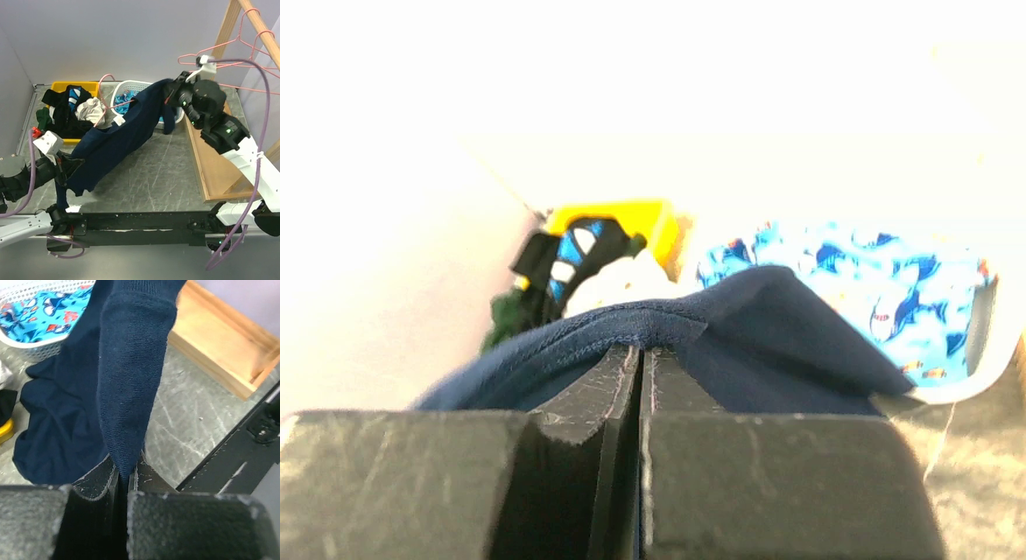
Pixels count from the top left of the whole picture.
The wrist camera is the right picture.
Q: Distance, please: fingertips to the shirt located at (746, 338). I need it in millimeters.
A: The shirt located at (746, 338) is located 44 millimetres from the end effector's fingertips.
